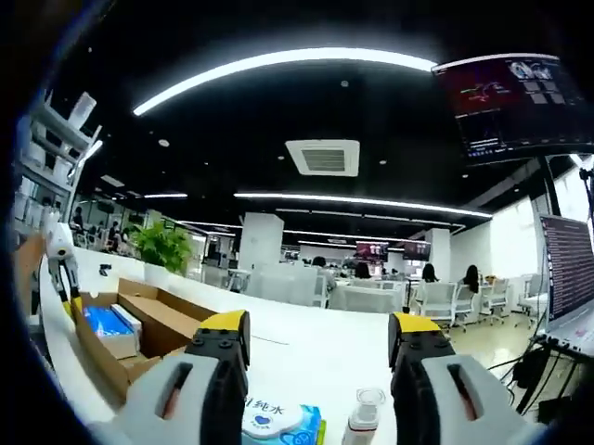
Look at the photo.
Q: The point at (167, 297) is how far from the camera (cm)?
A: 41.3 centimetres
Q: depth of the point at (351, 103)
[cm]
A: 184.0 centimetres
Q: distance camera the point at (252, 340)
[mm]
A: 483 millimetres
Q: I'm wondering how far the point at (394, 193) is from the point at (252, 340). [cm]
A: 381.3 centimetres
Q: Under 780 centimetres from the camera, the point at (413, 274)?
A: yes
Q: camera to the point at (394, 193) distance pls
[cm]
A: 366.7 centimetres
